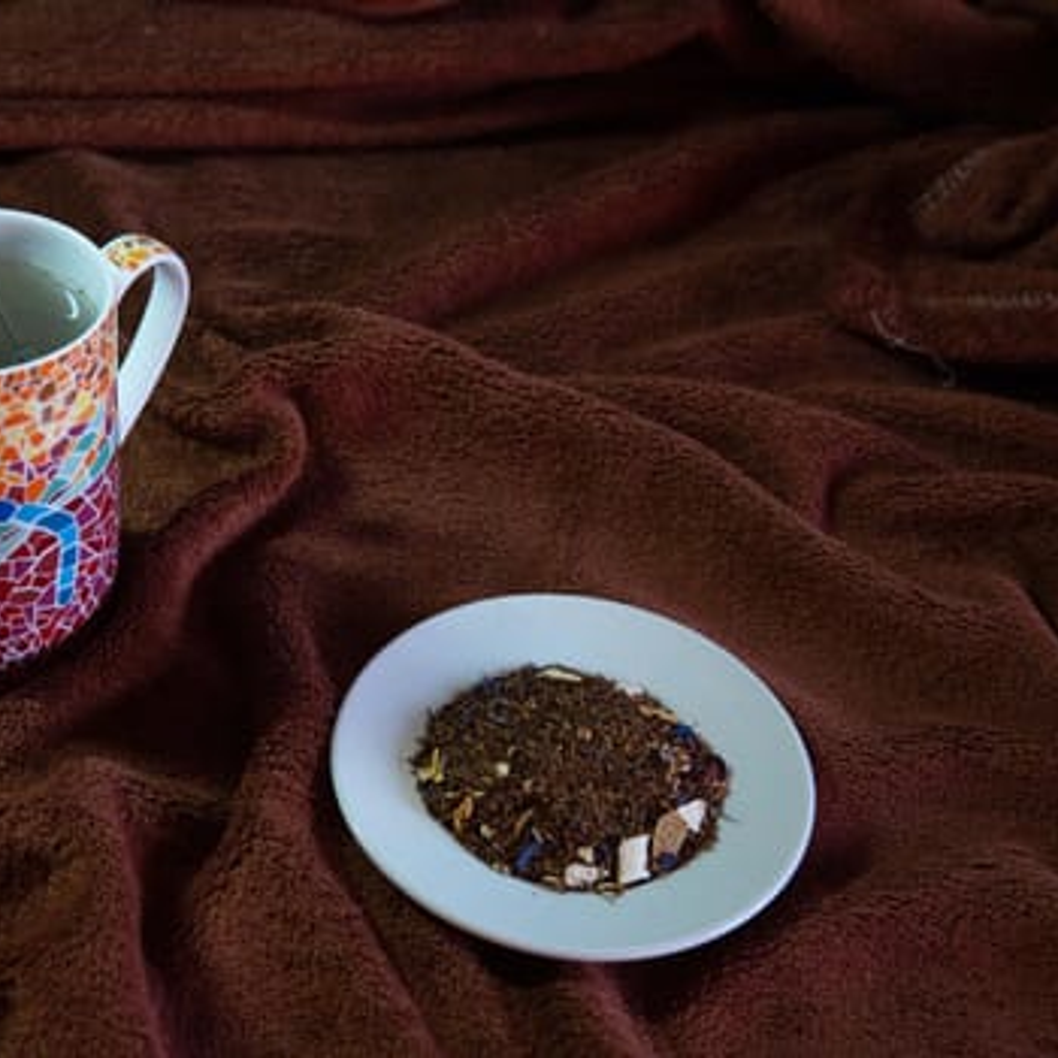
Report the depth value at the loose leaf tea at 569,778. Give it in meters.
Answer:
0.823 meters
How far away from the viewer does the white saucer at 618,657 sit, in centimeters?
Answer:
87.6 centimeters
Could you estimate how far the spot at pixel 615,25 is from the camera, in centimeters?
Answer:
111.5 centimeters
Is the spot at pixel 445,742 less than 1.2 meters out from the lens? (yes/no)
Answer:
yes
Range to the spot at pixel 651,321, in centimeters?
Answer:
104.5 centimeters
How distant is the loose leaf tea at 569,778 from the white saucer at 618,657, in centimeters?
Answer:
6.4 centimeters
